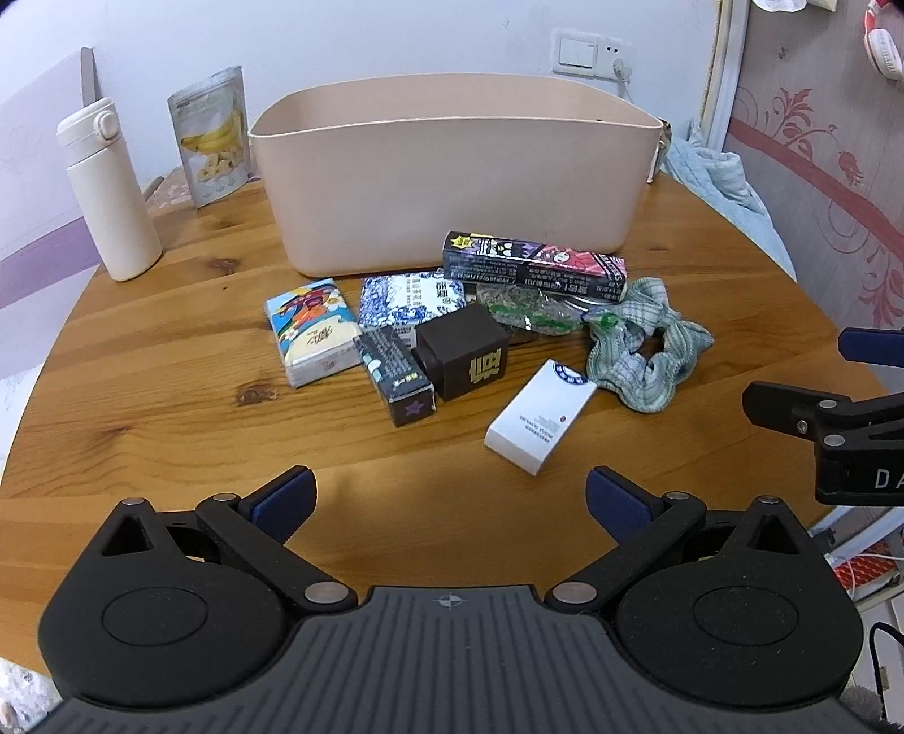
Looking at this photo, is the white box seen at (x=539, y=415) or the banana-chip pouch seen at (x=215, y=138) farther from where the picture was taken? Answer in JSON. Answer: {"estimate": "banana-chip pouch"}
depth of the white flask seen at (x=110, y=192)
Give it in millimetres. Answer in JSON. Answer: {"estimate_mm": 253}
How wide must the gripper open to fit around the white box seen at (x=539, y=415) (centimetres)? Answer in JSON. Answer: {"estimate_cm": 3.1}
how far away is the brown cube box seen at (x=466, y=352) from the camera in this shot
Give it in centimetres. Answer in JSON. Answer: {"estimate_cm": 20.9}
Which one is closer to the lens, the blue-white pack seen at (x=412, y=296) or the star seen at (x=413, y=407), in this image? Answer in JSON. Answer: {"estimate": "star"}
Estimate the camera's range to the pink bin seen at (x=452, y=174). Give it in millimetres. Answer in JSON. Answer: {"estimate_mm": 237}
